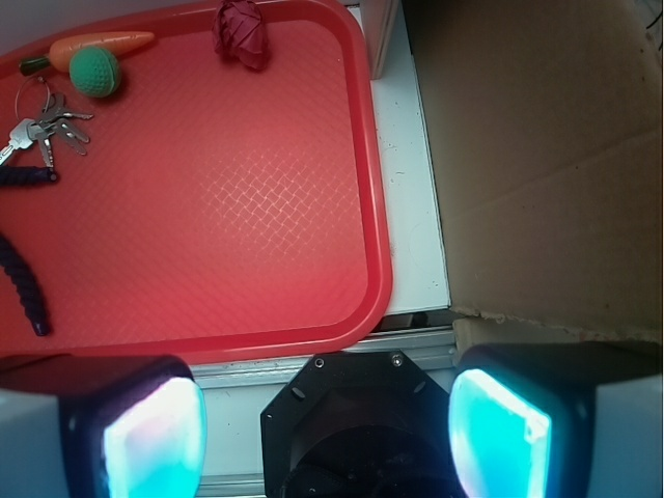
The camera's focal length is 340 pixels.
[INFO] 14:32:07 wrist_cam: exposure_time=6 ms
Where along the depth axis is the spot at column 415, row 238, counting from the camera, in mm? 298
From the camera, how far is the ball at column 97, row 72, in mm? 276
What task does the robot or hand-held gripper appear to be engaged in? It appears to be a task of picking up or sorting small objects on a red tray.
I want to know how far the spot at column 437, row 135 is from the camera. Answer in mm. 278
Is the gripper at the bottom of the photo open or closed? The gripper appears to be open.
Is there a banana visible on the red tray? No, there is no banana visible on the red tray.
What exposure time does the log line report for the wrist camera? The log line reports an exposure time of 6 ms.
